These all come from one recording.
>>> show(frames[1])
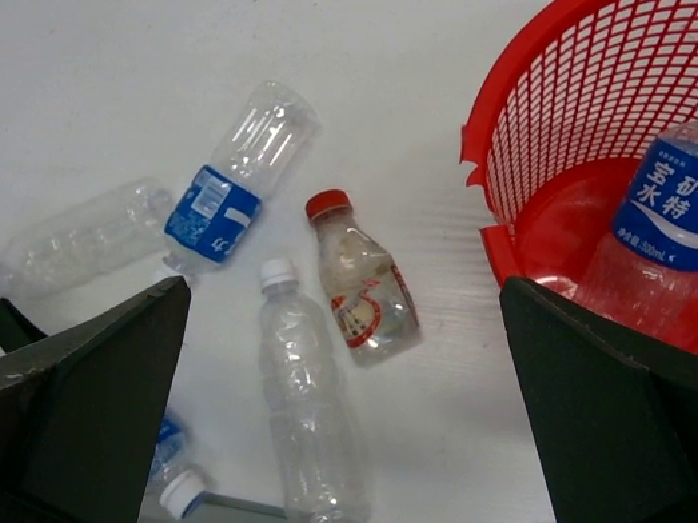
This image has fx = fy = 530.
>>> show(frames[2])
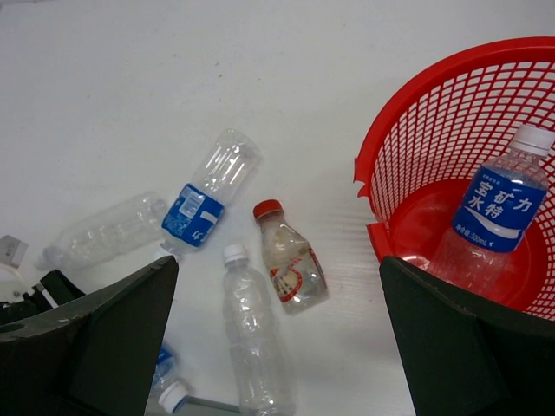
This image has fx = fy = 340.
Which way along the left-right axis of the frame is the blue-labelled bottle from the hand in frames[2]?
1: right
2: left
2

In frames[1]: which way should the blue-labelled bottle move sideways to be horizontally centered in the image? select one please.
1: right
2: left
1

